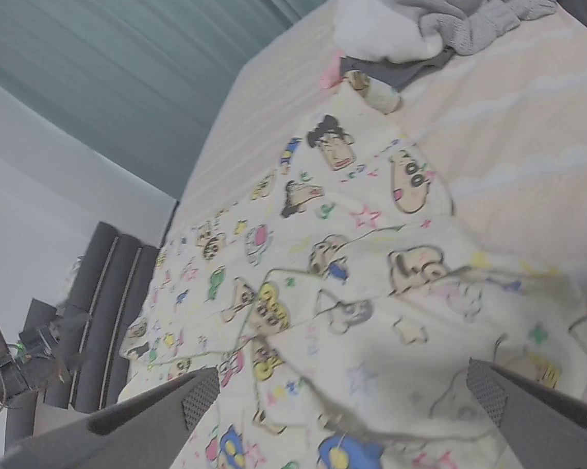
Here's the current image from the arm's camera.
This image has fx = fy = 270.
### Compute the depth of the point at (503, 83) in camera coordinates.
17.0 cm

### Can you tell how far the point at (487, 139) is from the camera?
16.2 cm

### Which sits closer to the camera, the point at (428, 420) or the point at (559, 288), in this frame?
The point at (559, 288)

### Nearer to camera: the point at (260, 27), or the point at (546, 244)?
The point at (546, 244)

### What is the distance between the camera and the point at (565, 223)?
10.4 cm

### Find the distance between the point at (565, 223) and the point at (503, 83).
14.8 cm

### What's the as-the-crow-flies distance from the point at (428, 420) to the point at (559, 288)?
10.0 cm

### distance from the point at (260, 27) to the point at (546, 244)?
150.1 cm

